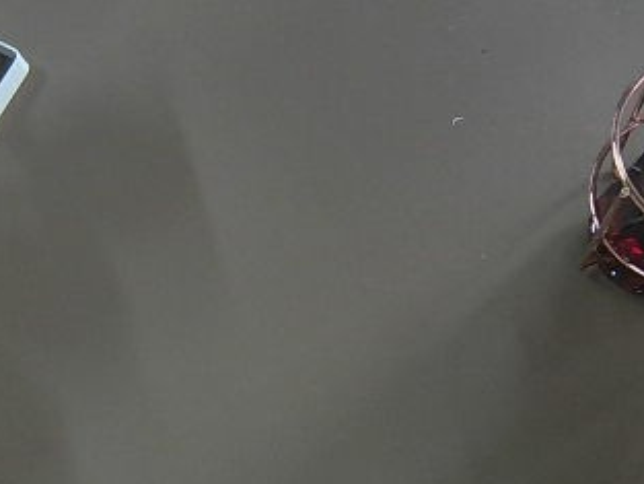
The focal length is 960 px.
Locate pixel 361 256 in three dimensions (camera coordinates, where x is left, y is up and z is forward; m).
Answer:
(-0.019, -0.007, 0.467)

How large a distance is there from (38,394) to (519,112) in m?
0.272

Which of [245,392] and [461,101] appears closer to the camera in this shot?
[245,392]

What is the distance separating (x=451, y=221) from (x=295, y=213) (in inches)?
3.03

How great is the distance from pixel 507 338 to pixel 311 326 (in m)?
0.094

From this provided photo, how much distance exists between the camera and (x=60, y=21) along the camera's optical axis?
1.692ft

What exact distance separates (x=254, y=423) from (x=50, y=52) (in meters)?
0.219

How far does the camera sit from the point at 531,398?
44.0cm

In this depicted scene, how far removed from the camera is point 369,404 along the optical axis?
445 mm

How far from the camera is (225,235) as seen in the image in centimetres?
47.5

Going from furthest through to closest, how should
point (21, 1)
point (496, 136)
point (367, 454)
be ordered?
point (21, 1), point (496, 136), point (367, 454)

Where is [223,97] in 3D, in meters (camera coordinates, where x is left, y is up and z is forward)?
(0.049, 0.072, 0.497)

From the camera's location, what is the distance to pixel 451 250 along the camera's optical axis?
465 mm

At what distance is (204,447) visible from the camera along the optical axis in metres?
0.444

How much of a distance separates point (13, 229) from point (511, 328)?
0.812 feet

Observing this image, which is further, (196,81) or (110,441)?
(196,81)

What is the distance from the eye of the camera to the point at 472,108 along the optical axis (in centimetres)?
48.7

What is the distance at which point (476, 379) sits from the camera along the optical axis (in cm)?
44.5

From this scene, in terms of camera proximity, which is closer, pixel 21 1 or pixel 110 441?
pixel 110 441

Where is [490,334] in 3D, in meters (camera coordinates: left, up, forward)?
(-0.080, -0.044, 0.451)

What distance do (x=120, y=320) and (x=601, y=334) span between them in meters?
0.231

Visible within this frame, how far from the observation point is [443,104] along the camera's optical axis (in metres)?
0.488

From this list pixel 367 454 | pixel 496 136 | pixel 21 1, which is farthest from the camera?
pixel 21 1
